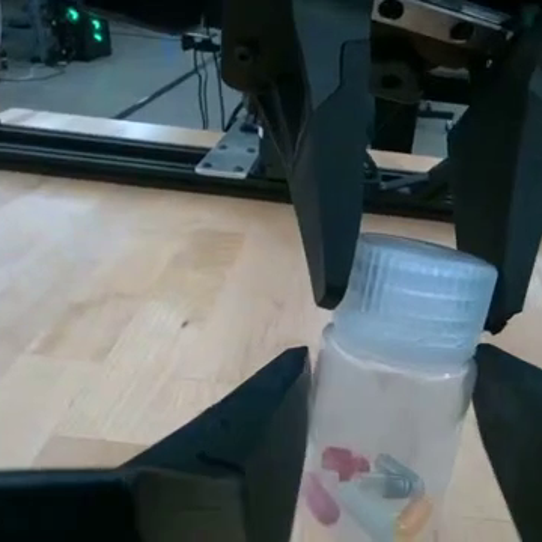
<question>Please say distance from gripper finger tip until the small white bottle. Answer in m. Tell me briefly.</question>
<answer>Close to 0.018 m.</answer>
